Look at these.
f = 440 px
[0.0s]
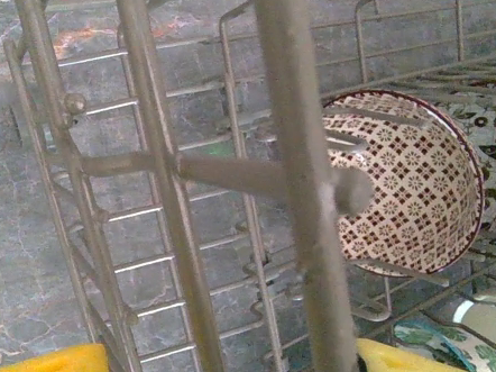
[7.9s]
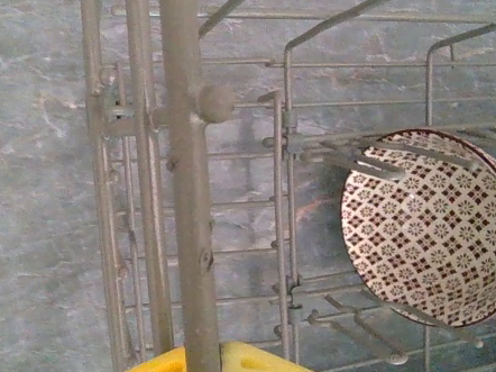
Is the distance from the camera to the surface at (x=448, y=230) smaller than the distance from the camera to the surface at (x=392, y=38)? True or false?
True.
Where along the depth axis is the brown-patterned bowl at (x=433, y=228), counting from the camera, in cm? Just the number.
29.1
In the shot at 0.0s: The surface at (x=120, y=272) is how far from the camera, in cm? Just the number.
27.9
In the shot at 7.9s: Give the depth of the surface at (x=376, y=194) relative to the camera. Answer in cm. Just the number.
30.9
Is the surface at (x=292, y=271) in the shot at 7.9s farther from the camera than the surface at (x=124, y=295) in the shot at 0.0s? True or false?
True.
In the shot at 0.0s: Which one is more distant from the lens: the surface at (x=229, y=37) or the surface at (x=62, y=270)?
surface at (x=229, y=37)
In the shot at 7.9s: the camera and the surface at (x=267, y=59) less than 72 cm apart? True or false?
True.
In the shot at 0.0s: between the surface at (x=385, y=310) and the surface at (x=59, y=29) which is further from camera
surface at (x=385, y=310)
